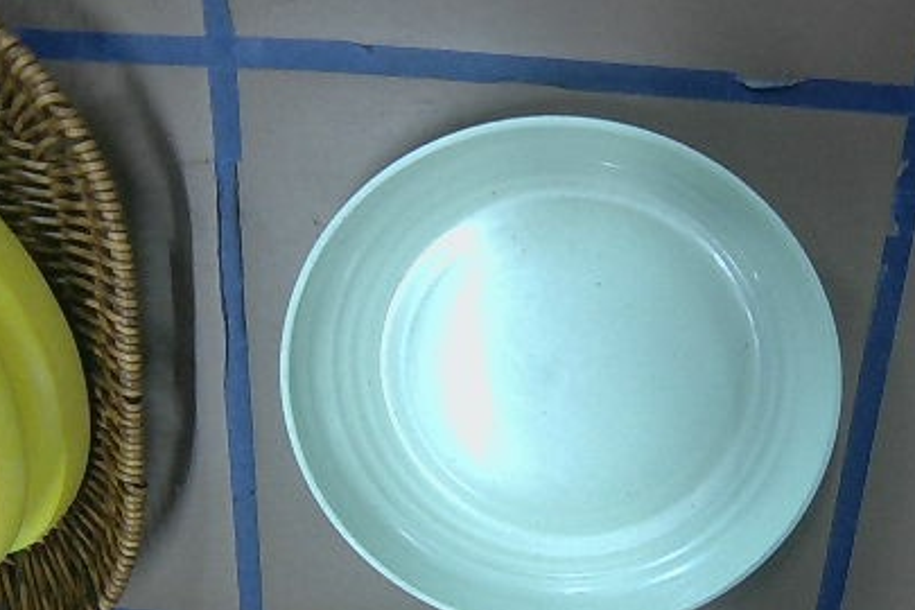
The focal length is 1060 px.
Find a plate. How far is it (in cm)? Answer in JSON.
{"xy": [561, 353], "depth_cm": 38.6}
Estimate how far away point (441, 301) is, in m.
0.379
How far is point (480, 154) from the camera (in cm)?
34.7
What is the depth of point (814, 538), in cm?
41.7
